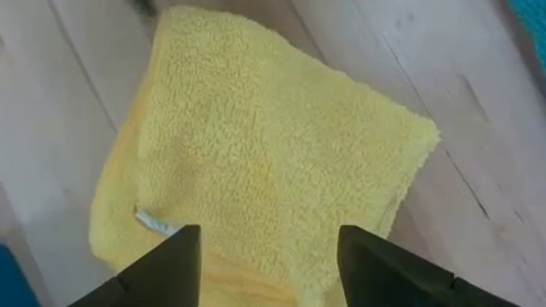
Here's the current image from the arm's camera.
depth of the spot at x=284, y=32
Use m.
Answer:
0.221
If I'm looking through this camera, how far away is the spot at x=379, y=23 (m)?
Answer:
0.213
How far from the camera would you say the spot at x=540, y=223 is (m)?
Answer:
0.205
If you measured from the camera, how much farther would the spot at x=63, y=0 be than the spot at x=379, y=269 (m)?
Answer:
0.158
How far is the spot at x=504, y=19 from me, looking through this camera (m)?
Answer:
0.204
What depth does the camera see the spot at x=432, y=260 at (m)?
Answer:
0.214
